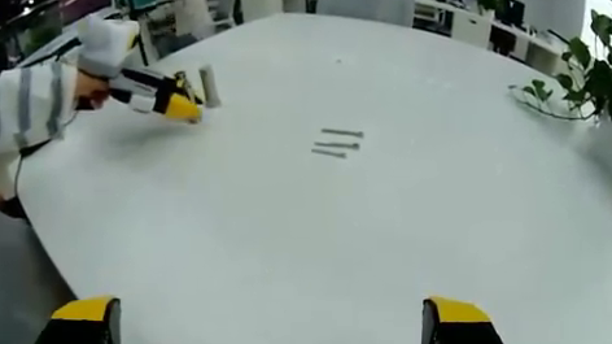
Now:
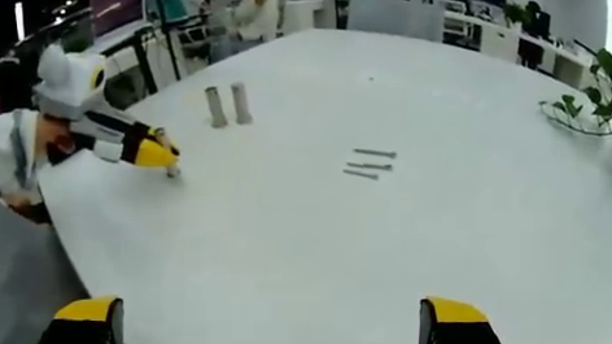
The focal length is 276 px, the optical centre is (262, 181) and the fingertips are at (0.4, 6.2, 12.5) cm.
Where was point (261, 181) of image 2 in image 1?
[232, 162]
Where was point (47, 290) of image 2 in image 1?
[27, 286]
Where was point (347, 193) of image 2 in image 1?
[316, 172]
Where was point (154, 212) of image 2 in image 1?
[132, 197]
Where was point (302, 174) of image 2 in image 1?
[272, 155]
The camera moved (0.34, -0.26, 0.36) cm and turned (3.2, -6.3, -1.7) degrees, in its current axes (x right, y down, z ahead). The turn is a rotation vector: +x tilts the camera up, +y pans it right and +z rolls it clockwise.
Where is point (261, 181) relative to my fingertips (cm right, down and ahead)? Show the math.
Match in image 1: (232, 162)
Lens distortion: small
Without the rotation = (232, 162) rotated by (-3.2, 6.3, 1.7) degrees = (263, 177)
Shift in y = 177 − 181 = -4 px, too small to triangulate
Depth ≈ 30.9 cm
Right of the camera = (x − centre x) × depth / focal length = (261 − 262) × 30.9 / 276 = -0.1 cm
Down from the camera = (y − centre y) × depth / focal length = (181 − 181) × 30.9 / 276 = 0.0 cm
From the fingertips = (right, down, depth) − fingertips = (-0.1, 0.0, 30.9) − (0.4, 6.2, 12.5) = (-0.5, -6.2, 18.4) cm
Would the fingertips close on that exact spot? no
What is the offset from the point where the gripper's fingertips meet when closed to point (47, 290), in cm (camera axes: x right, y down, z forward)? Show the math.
Match in image 1: (27, 286)
Lens distortion: too large to triangulate
Depth ≈ 20.7 cm
Right of the camera ≈ -22.6 cm
Down from the camera ≈ 11.5 cm
From the fingertips = (right, down, depth) − fingertips = (-22.6, 11.5, 20.7) − (0.4, 6.2, 12.5) = (-23.0, 5.3, 8.2) cm
Would the fingertips close on that exact spot? no
